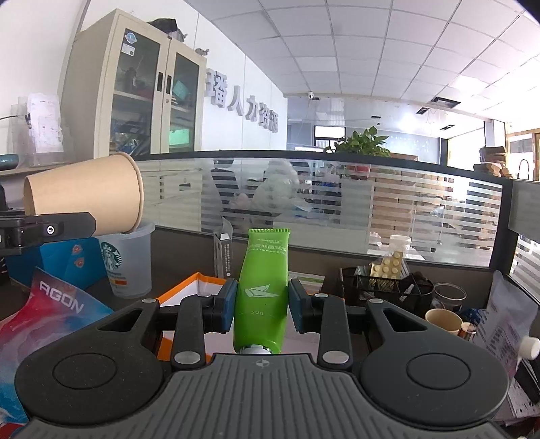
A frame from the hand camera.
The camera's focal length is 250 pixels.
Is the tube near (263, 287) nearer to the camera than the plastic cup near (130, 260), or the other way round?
the tube

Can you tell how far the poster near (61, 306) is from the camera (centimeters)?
43.0 cm

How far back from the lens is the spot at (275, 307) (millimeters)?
113 mm

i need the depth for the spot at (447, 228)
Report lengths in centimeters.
44.6 cm

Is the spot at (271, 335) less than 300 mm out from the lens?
yes

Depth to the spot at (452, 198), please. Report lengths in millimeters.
432 mm

